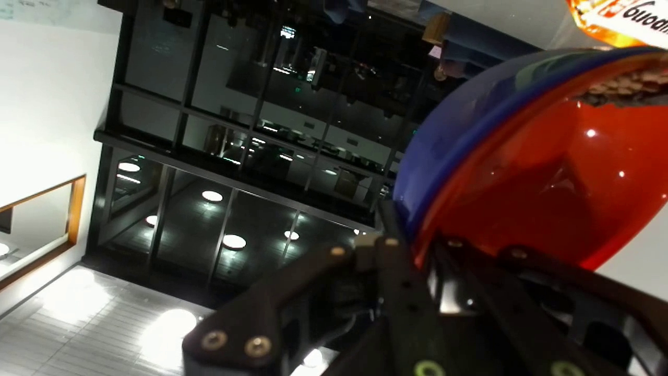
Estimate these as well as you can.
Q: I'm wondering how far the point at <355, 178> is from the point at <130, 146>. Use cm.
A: 331.5 cm
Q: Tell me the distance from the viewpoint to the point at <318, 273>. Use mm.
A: 109 mm
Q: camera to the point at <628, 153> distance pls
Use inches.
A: 7.7 in
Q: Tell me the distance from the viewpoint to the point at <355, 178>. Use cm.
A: 611.6 cm
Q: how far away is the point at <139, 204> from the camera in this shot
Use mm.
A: 5853 mm
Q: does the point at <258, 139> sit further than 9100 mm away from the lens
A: no
